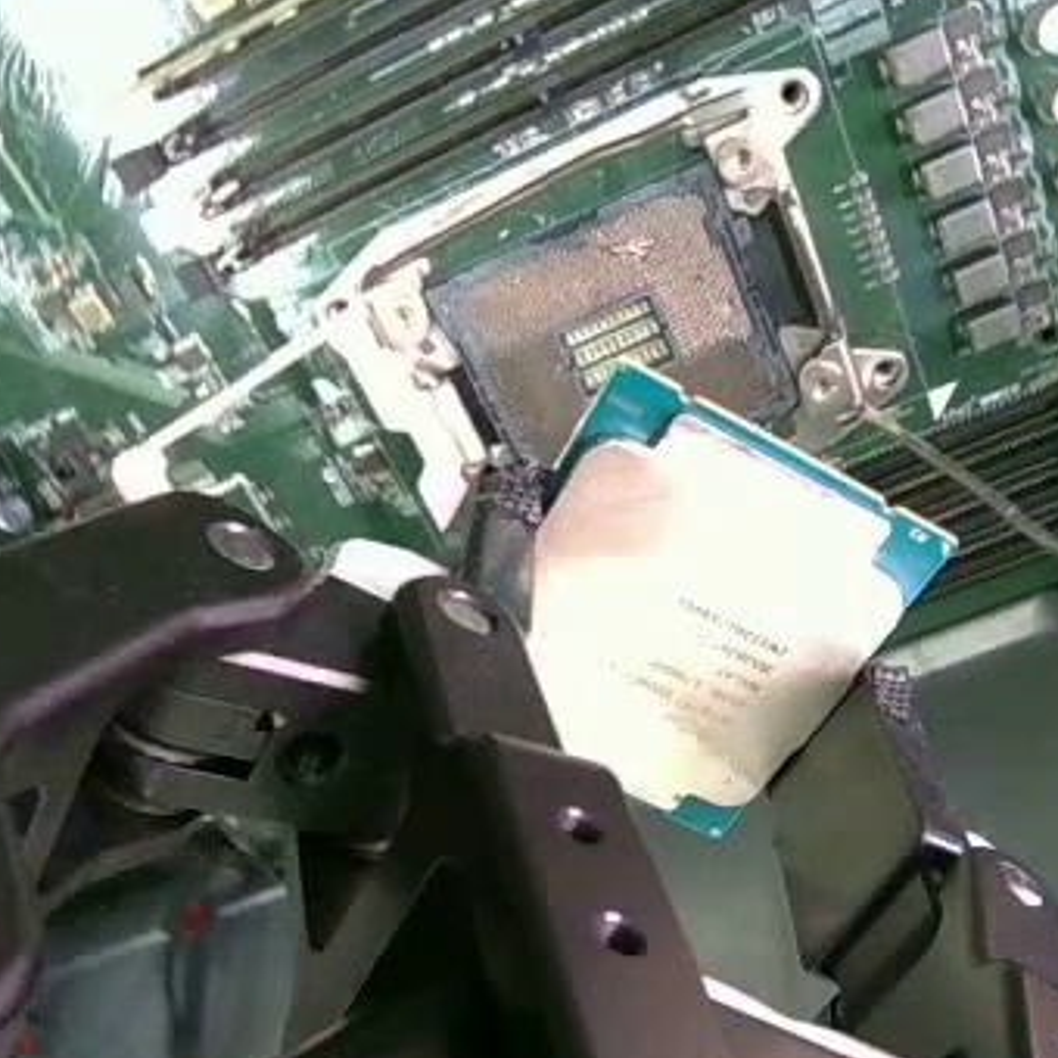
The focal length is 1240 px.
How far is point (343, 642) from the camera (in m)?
0.113
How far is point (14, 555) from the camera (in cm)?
9.2
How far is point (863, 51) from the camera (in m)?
0.215
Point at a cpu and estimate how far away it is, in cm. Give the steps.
Location: (723, 630)
Edge pixels: (539, 523), (844, 693)
Apparent size = sqrt((844 - 539)**2 + (693 - 523)**2) = 349 px
Real size ~ 4.4 cm
Depth = focal length * real size / apparent size = 1240 * 4.4 / 349 = 15.6 cm
